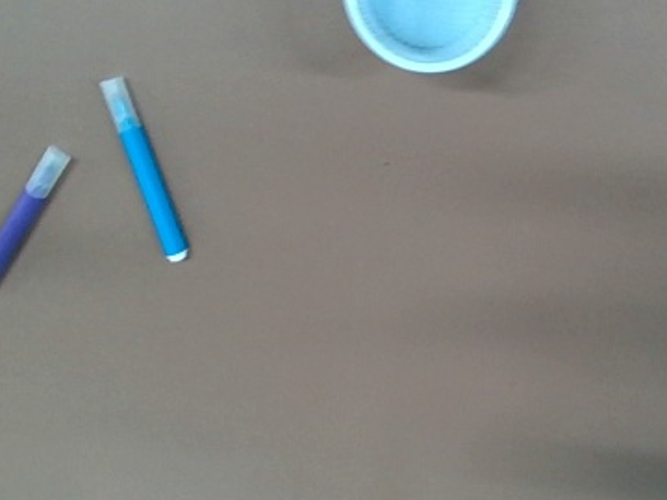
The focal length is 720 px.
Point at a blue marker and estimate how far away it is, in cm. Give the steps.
Pixel: (130, 132)
Opposite edges: (110, 78), (180, 259)
Span in pixels = √((180 − 110)² + (259 − 78)²) = 194 px
Actual span ≈ 13.2 cm
Distance from the camera = focal length × actual span ÷ span in pixels = 720 × 13.2 ÷ 194 = 49.0 cm
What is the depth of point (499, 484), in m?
0.597
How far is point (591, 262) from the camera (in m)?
0.528
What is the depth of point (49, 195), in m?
0.509
